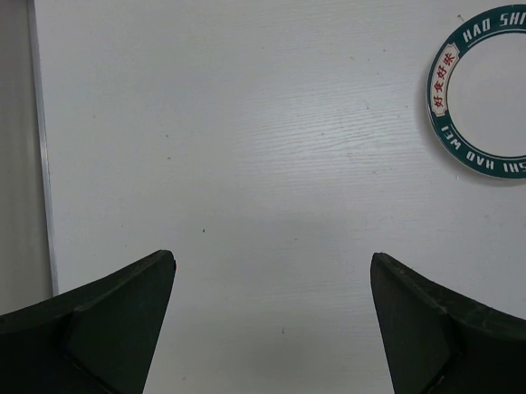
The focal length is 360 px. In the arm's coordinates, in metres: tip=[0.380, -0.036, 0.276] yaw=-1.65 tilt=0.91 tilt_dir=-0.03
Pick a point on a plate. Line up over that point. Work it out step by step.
Plate: at (503, 82)
Spot straight below the gripper: (296, 239)
Error right in the picture ≈ 0.229 m
Error up in the picture ≈ 0.172 m
Picture right, in the arm's axes = (cos(yaw), sin(yaw)) = (cos(-1.65), sin(-1.65)) = (-0.079, -0.997)
Picture up, in the arm's axes = (-sin(yaw), cos(yaw)) = (0.997, -0.079)
Move = error right × picture right + error up × picture up = 0.229 × (-0.079, -0.997) + 0.172 × (0.997, -0.079) = (0.153, -0.242) m
Target = tip + move = (0.380, -0.036) + (0.153, -0.242) = (0.533, -0.278) m
Distance to move = √(0.153² + (-0.242)²) = 0.286 m
Lined up before the move (within 0.02 m)? 0.286 ≥ 0.02, so no
